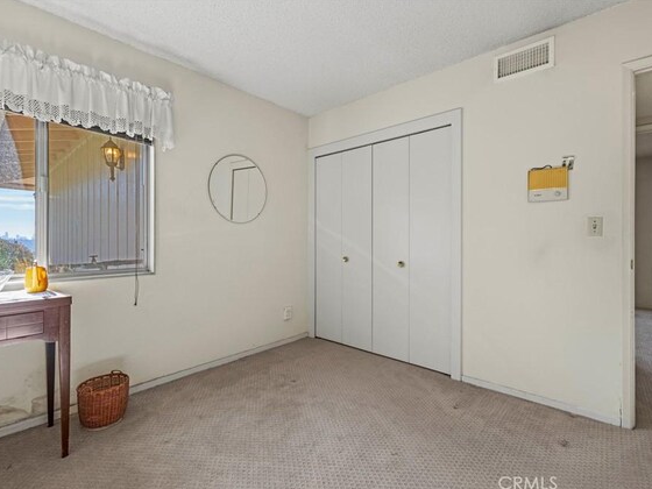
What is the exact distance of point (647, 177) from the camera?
520 centimetres

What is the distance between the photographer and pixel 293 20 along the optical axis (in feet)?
6.74

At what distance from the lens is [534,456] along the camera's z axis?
1.69 metres

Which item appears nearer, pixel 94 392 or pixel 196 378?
pixel 94 392

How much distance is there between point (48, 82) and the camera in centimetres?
190

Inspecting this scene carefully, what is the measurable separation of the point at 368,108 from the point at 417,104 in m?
0.51

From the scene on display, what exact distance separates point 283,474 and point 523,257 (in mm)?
1954

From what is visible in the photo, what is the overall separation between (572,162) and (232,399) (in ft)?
8.68

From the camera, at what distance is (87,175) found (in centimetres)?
220

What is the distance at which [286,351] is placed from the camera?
10.6 feet

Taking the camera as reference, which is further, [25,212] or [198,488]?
[25,212]

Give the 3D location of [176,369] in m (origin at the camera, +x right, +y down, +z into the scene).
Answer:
(-1.15, 0.96, 2.58)

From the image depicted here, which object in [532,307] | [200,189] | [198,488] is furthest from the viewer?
[200,189]

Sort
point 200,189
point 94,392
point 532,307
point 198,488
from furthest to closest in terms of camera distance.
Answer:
1. point 200,189
2. point 532,307
3. point 94,392
4. point 198,488

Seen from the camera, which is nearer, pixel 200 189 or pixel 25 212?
pixel 25 212

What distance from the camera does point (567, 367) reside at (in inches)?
84.2

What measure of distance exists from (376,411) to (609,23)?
2.67 meters

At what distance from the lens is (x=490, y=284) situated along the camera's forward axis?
2444 millimetres

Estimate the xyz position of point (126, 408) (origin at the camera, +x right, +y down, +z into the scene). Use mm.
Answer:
(-1228, 1005, 2065)

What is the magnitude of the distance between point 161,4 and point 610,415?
11.4ft

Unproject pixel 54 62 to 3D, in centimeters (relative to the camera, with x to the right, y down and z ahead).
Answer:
(-155, -104, 192)

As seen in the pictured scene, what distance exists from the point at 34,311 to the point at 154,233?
0.97 m

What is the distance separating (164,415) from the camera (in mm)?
2061
